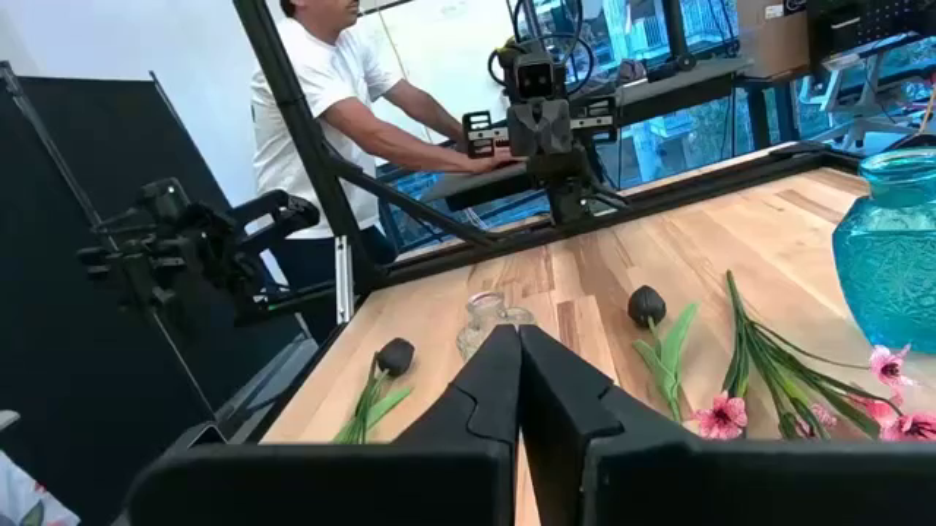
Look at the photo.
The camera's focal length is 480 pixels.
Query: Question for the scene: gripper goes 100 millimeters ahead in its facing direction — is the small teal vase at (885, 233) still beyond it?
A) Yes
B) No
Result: A
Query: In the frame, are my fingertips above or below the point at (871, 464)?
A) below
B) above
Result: B
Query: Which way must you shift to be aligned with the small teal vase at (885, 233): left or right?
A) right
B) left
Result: A
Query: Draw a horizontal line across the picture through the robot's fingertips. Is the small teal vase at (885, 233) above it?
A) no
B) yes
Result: B
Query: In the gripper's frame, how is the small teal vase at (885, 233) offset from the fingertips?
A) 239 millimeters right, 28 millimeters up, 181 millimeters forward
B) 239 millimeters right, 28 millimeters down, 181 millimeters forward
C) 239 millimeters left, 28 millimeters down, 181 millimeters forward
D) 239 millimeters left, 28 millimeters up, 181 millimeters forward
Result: B
